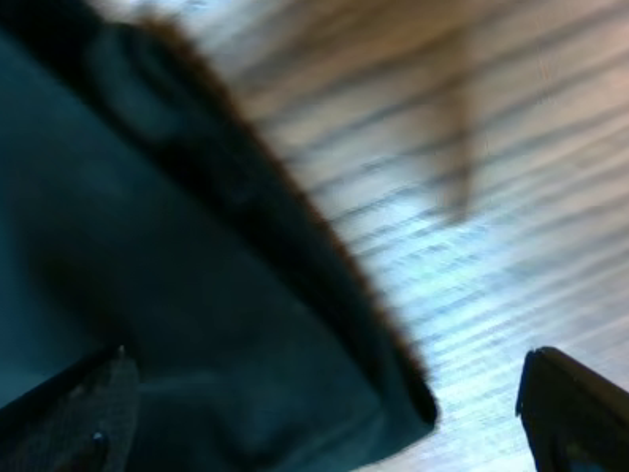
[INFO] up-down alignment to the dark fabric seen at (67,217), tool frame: up by 2.0 centimetres
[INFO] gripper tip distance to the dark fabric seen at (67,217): 6.3 centimetres
